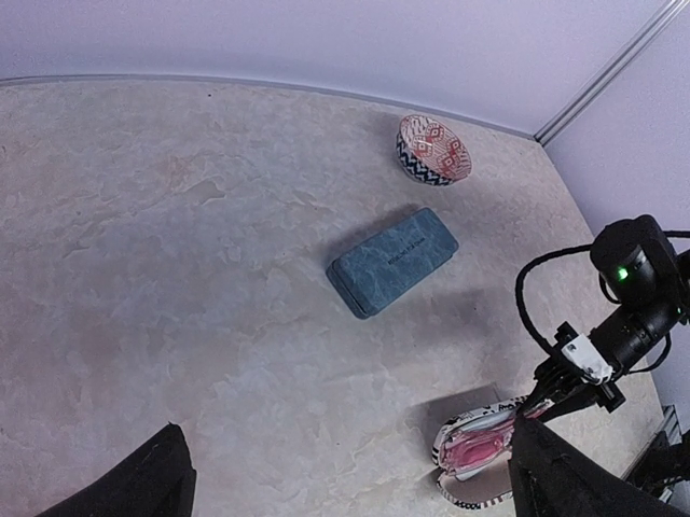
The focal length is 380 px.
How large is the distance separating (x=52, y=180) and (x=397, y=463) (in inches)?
17.44

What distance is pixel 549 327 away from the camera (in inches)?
19.79

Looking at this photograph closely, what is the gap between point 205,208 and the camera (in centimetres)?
36.8

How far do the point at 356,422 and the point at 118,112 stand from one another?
1.409 ft

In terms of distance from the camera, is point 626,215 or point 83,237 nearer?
point 83,237

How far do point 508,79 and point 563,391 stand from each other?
615 mm

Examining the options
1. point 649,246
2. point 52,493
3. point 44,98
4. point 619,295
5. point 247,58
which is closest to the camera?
point 52,493

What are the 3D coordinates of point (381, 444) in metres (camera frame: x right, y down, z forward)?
(0.032, 0.171, 0.323)

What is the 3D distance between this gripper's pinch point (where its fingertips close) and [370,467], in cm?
25.5

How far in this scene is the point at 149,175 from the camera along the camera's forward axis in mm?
357

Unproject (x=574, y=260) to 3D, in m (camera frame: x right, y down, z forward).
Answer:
(0.429, 0.002, 0.630)

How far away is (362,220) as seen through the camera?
0.448 metres

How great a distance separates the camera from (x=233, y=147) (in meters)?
0.421

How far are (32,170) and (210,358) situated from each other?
278mm

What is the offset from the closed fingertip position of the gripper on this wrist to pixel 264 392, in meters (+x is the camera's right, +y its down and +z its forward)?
(-0.070, 0.063, 0.211)

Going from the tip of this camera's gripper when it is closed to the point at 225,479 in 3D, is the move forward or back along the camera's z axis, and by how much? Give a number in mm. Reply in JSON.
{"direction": "forward", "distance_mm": 162}

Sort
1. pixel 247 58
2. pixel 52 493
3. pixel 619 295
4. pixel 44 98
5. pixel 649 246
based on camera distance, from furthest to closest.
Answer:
pixel 247 58
pixel 44 98
pixel 619 295
pixel 649 246
pixel 52 493

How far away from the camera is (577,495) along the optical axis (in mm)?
59

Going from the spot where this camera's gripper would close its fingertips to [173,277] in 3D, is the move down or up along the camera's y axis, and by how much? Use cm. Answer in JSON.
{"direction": "up", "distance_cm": 3.4}

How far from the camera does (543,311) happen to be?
1.691 feet

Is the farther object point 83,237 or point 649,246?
point 83,237

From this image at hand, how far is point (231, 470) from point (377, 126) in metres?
0.493

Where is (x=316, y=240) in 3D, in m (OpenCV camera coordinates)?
(-0.032, -0.020, 0.405)

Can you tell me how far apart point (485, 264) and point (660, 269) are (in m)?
0.262

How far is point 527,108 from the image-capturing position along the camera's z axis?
2.479 feet

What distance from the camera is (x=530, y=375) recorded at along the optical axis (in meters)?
0.443
